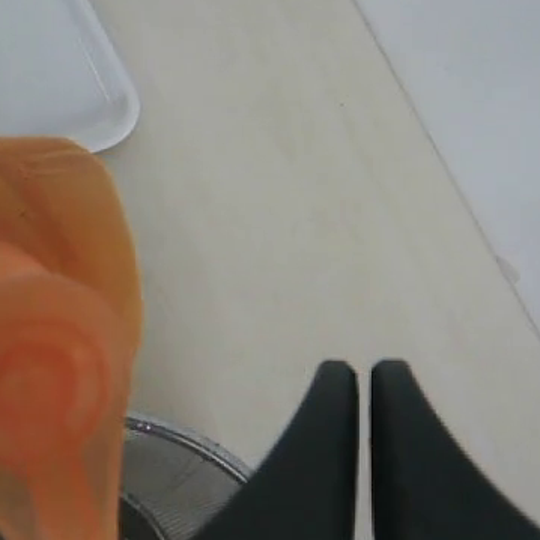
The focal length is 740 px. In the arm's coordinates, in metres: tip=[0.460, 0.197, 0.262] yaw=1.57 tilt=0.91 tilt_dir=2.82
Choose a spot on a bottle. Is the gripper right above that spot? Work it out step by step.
Bottle: pixel (20, 298)
Going straight down, the gripper lands at: (157, 527)
Gap right in the picture ≈ -0.054 m
Gap up in the picture ≈ 0.009 m
Picture right, in the arm's axes = (cos(yaw), sin(yaw)) = (cos(1.57), sin(1.57)) = (0.001, 1.000)
Picture up, in the arm's axes = (-sin(yaw), cos(yaw)) = (-1.000, 0.001)
Move = gap right × picture right + gap up × picture up = -0.054 × (0.001, 1.000) + 0.009 × (-1.000, 0.001) = (-0.009, -0.054) m
New position = tip + move = (0.460, 0.197) + (-0.009, -0.054) = (0.451, 0.143) m
Length of the move = √((-0.009)² + (-0.054)²) = 0.055 m
Lined up (within 0.02 m)? 0.055 ≥ 0.02, so no
